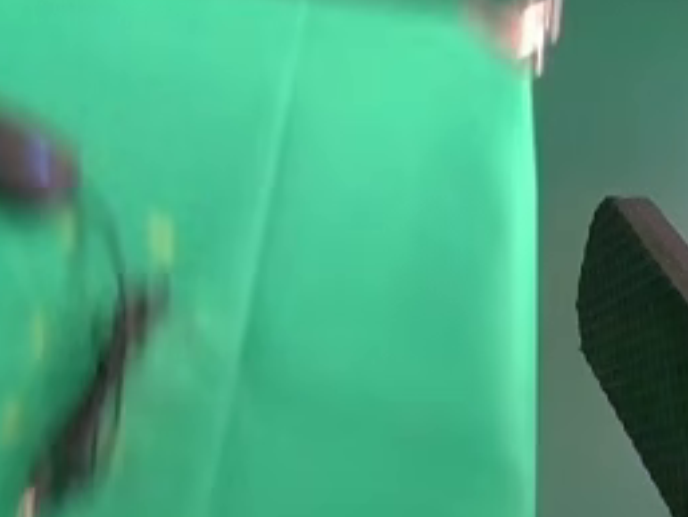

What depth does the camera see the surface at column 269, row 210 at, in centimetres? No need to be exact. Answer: Estimated at 70 centimeters.
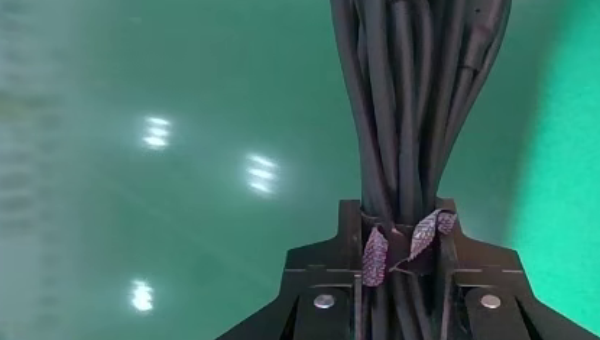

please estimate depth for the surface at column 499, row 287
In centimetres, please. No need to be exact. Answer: It's about 13 centimeters away.
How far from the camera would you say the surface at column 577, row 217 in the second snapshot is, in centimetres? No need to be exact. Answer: Approximately 41 centimeters.
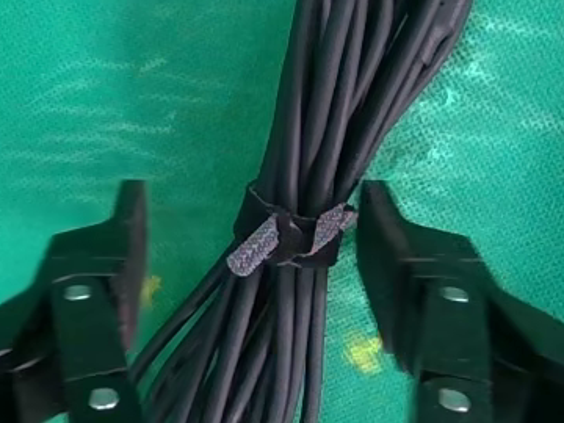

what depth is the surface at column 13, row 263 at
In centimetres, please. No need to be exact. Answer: It's roughly 18 centimeters from the lens.
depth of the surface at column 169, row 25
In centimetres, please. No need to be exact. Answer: Depth: 16 centimeters.
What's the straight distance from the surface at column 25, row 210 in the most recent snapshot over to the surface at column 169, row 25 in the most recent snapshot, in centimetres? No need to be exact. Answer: That's roughly 6 centimeters.
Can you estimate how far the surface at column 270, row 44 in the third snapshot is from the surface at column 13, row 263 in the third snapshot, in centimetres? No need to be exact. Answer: They're about 9 centimeters apart.
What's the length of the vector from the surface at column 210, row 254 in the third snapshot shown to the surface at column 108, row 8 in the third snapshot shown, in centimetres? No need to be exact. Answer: About 7 centimeters apart.
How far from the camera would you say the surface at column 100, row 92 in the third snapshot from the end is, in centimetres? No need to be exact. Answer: About 75 centimeters from the camera.
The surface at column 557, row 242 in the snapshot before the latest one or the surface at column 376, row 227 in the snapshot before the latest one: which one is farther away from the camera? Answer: I'd go with the surface at column 557, row 242 in the snapshot before the latest one.
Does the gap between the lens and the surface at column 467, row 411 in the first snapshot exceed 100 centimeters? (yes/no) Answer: no
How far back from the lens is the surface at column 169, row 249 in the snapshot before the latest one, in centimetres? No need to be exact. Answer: 84 centimeters from the camera.
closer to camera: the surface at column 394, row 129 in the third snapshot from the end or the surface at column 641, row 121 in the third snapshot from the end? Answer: The surface at column 394, row 129 in the third snapshot from the end is closest.
